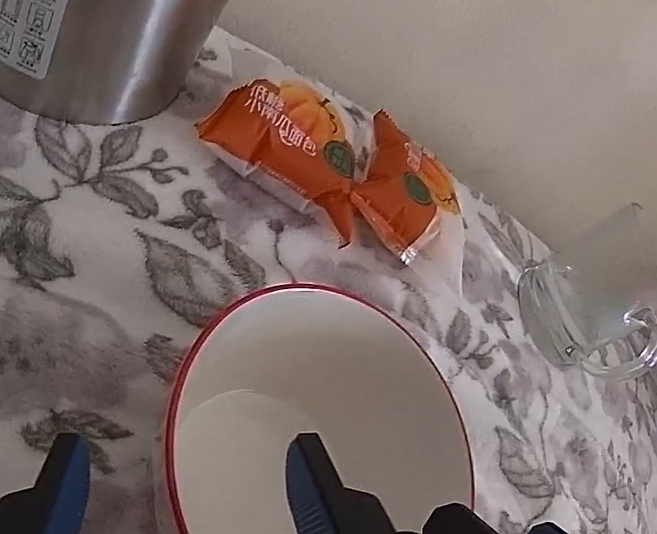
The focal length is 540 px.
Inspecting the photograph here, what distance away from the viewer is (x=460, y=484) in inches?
6.83

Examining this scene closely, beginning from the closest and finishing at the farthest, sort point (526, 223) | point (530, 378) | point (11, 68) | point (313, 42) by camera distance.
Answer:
point (11, 68), point (530, 378), point (313, 42), point (526, 223)

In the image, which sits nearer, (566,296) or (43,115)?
(43,115)

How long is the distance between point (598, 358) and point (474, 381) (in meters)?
0.228

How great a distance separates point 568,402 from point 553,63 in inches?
10.15

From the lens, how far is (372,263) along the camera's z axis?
29.0 centimetres

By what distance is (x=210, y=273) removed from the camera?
0.217 metres

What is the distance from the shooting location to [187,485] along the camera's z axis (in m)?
0.172

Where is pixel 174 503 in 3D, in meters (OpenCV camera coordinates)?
(-0.033, 0.054, 0.110)

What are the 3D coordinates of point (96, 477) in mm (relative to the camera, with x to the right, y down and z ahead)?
(-74, 70, 153)

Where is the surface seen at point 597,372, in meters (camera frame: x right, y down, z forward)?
(0.246, 0.085, 0.427)

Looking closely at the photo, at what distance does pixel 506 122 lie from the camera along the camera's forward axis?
43.2 cm

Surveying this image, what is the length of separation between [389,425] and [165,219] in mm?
127

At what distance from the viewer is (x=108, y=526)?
0.148 meters

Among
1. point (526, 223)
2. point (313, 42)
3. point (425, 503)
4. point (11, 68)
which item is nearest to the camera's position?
point (425, 503)

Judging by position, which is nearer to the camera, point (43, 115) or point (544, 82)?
point (43, 115)

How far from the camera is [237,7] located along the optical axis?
36.2 centimetres

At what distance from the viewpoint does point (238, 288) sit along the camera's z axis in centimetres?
22.1

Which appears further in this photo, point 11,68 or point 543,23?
point 543,23

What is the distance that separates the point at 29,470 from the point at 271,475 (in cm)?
9.1

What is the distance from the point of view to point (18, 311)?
0.533 feet

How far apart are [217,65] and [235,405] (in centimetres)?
21.5

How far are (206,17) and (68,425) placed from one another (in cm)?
19.0
